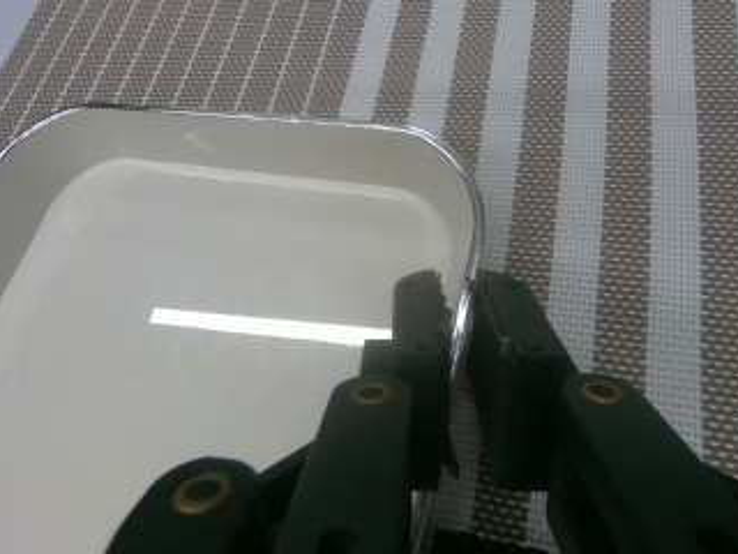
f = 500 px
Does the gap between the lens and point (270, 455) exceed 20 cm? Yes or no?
no
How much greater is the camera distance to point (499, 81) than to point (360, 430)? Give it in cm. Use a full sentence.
Relative to the camera, point (499, 81) is deeper than point (360, 430) by 8.7 cm.
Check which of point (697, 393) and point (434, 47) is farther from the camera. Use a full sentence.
Of the pair point (697, 393) and point (434, 47), the one farther out is point (434, 47).
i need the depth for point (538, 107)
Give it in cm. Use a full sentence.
Relative to the camera, point (538, 107) sits at a depth of 14.1 cm.
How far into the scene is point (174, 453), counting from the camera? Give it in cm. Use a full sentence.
The picture puts point (174, 453) at a depth of 10.6 cm.
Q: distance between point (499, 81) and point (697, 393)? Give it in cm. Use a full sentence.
The distance of point (499, 81) from point (697, 393) is about 10.1 cm.
